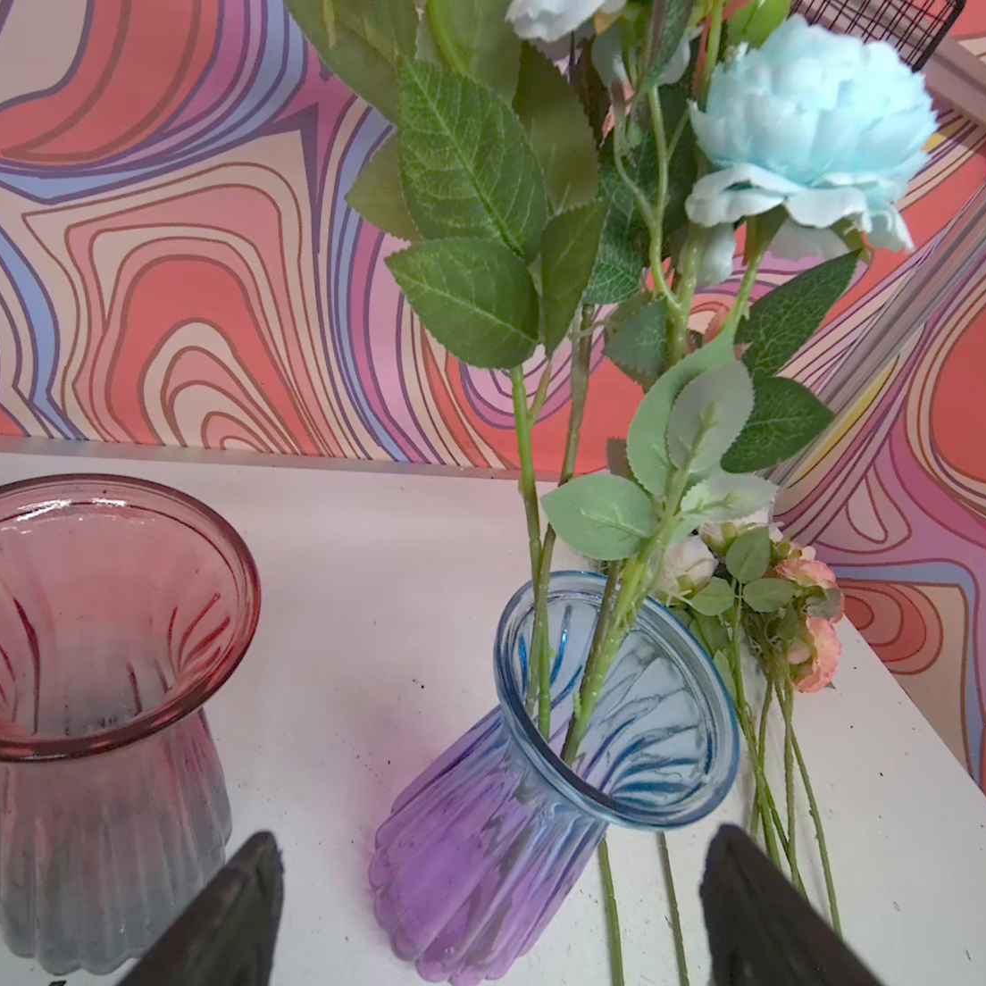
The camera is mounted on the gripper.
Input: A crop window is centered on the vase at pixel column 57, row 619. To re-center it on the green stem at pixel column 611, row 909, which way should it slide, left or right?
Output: right
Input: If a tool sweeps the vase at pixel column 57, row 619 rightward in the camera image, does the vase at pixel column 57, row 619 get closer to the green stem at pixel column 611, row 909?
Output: yes
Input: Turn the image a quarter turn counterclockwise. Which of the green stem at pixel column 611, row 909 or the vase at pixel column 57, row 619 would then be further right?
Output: the green stem
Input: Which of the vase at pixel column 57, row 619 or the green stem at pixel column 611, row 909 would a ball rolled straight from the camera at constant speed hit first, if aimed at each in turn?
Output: the vase
